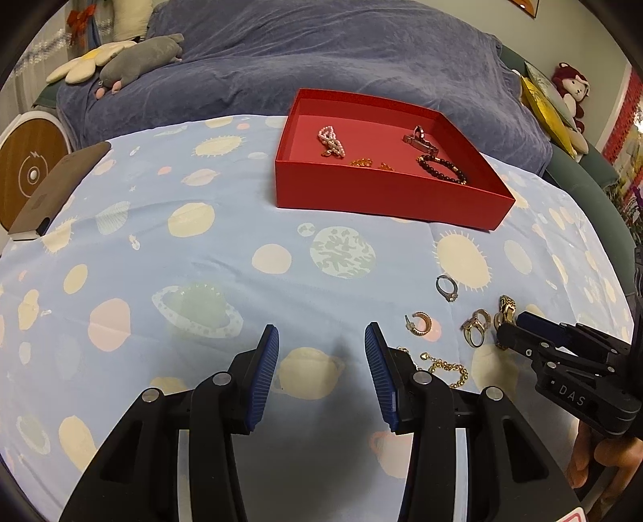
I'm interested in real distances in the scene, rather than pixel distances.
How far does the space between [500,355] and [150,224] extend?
1.067ft

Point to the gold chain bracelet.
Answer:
(444, 367)

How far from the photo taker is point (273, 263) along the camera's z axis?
18.1cm

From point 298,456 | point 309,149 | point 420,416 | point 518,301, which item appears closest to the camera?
point 420,416

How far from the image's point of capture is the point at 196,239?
185 millimetres

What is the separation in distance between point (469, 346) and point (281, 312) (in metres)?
0.142

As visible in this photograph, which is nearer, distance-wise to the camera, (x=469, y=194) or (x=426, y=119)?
(x=469, y=194)

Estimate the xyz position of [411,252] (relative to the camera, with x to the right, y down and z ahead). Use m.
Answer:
(0.076, -0.015, 0.204)

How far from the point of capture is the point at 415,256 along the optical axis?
20.2 centimetres

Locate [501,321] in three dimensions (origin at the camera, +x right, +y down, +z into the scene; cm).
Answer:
(15.4, 4.4, 17.2)

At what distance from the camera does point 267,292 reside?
167mm

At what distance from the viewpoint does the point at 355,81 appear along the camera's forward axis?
0.614 metres

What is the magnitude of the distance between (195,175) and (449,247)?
0.272 m

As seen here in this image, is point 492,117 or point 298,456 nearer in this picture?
point 298,456

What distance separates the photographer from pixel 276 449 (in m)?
0.111

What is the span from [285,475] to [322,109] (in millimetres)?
438

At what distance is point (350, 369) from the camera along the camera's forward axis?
14.4 centimetres

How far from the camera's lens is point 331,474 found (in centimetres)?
10.5
